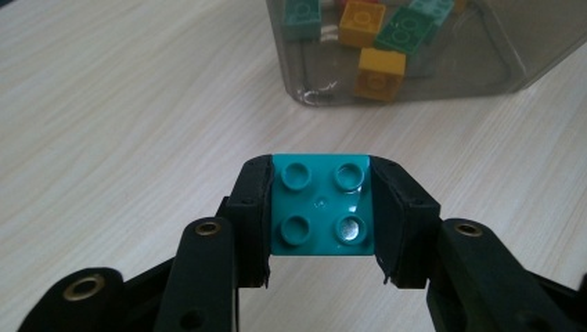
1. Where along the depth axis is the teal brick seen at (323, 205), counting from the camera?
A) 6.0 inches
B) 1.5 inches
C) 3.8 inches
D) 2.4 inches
C) 3.8 inches
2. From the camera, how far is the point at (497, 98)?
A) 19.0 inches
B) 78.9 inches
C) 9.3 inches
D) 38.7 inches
C) 9.3 inches
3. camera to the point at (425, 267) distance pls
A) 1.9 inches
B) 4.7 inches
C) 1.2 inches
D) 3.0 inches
D) 3.0 inches
